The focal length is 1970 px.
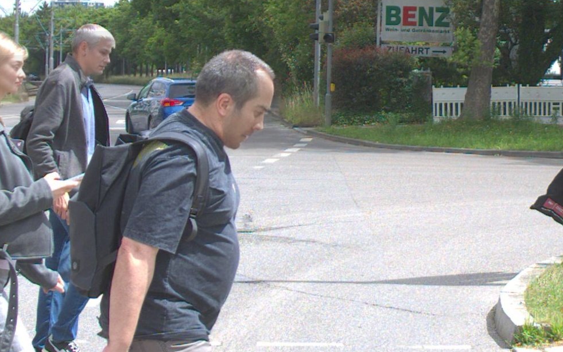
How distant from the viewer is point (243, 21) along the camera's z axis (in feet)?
248

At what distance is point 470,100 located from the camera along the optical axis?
4934 centimetres

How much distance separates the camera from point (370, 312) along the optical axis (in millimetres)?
12799

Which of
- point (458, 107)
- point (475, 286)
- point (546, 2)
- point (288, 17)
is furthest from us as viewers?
point (288, 17)

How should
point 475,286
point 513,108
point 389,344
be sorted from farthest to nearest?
point 513,108 > point 475,286 > point 389,344

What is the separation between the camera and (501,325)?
40.0 feet

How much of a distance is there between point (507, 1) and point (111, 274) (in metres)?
41.7

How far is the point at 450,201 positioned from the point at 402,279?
9188 millimetres

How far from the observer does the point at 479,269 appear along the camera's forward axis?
15.5 metres

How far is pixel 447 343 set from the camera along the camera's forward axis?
1146cm

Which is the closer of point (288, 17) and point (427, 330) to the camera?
point (427, 330)

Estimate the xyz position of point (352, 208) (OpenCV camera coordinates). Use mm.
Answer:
(808, 368, 22299)

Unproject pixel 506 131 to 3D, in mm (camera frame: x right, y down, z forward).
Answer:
(5087, -995, 44415)

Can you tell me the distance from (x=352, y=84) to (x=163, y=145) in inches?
1813

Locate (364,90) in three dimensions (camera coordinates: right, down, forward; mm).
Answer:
(2245, -2310, 53447)

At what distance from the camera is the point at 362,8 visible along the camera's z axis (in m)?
58.0

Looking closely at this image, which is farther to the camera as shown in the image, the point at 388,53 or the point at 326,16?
the point at 326,16

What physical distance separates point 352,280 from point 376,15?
45059mm

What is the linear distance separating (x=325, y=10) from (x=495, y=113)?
14.2 m

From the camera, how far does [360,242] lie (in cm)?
1788

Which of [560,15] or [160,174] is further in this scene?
[560,15]

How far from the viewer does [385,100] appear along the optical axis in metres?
55.7

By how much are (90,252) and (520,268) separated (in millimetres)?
10382
